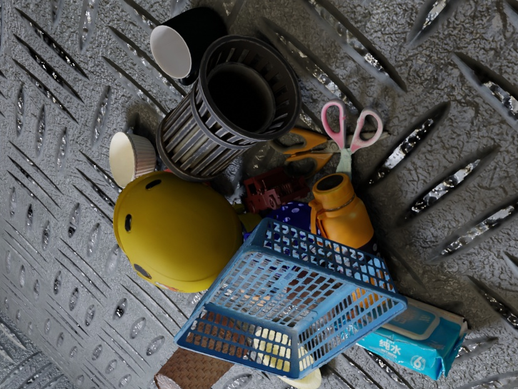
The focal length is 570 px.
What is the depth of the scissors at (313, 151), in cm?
90.8
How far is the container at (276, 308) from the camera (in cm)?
93.6
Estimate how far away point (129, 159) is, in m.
1.168
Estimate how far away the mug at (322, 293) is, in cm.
105.7
